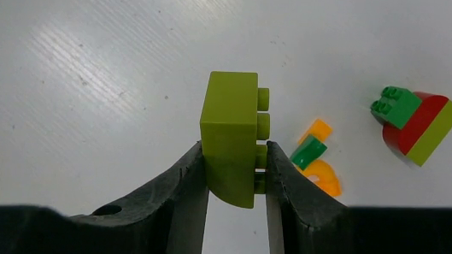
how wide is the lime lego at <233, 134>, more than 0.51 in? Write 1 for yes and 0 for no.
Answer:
1
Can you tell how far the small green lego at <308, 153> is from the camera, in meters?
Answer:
approximately 0.303 m
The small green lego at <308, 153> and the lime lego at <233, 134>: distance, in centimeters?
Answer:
approximately 19.8 cm
